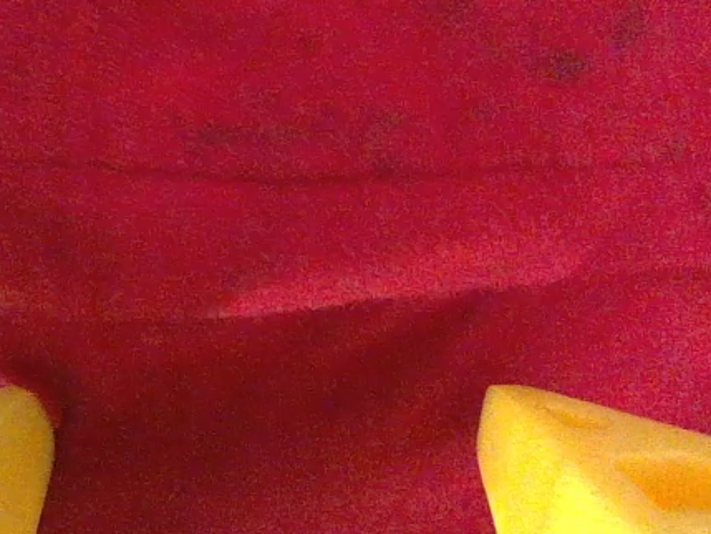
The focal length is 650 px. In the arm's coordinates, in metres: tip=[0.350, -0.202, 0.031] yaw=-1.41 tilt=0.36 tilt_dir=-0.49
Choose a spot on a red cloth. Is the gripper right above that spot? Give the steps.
Red cloth: at (300, 110)
Going straight down, the gripper lands at: (257, 400)
Gap right in the picture: about 0.006 m
Gap up in the picture: about 0.044 m
Picture right, in the arm's axes = (cos(yaw), sin(yaw)) = (cos(-1.41), sin(-1.41)) = (0.160, -0.987)
Picture up, in the arm's axes = (-sin(yaw), cos(yaw)) = (0.987, 0.160)
Move = gap right * picture right + gap up * picture up = 0.006 * (0.160, -0.987) + 0.044 * (0.987, 0.160) = (0.044, 0.001) m
New position = tip + move = (0.350, -0.202) + (0.044, 0.001) = (0.394, -0.201) m
Distance to move = sqrt(0.044^2 + 0.001^2) = 0.044 m
Lined up (within 0.02 m)? 0.044 >= 0.02, so no
